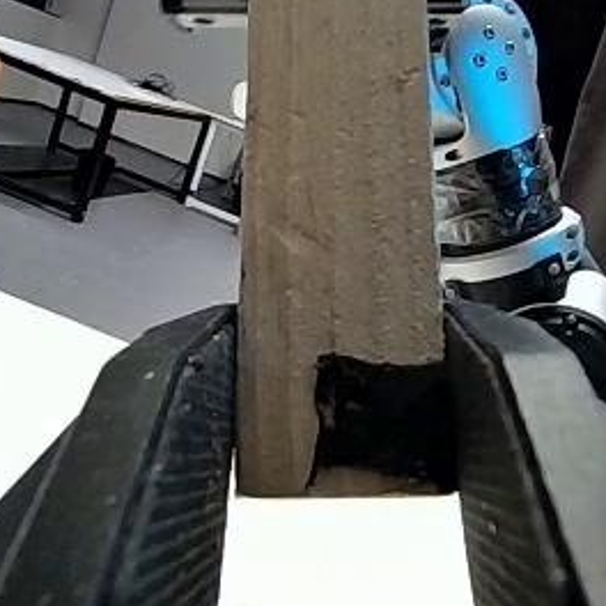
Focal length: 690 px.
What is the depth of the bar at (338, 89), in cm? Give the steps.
Physical span ≈ 2.5 cm
Edges: (251, 89), (425, 89)
Apparent span = 425 − 251 = 174 px
Distance = focal length × physical span / apparent span = 690 × 2.5 / 174 = 9.9 cm
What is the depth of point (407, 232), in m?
0.093
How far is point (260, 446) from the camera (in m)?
0.087
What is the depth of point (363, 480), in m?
0.086
